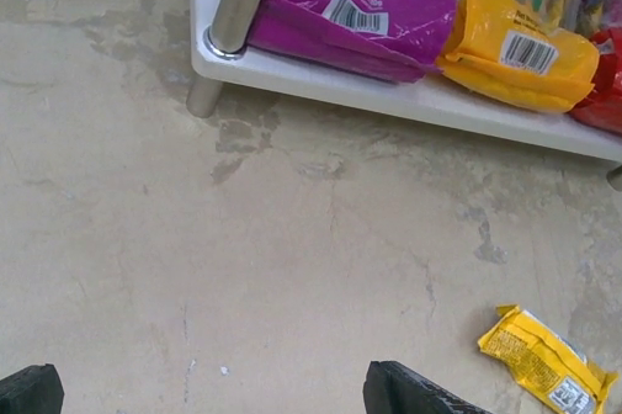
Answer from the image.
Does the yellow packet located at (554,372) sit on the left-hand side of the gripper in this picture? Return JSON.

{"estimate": false}

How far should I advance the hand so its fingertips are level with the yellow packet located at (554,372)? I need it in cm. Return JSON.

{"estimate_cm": 14.2}

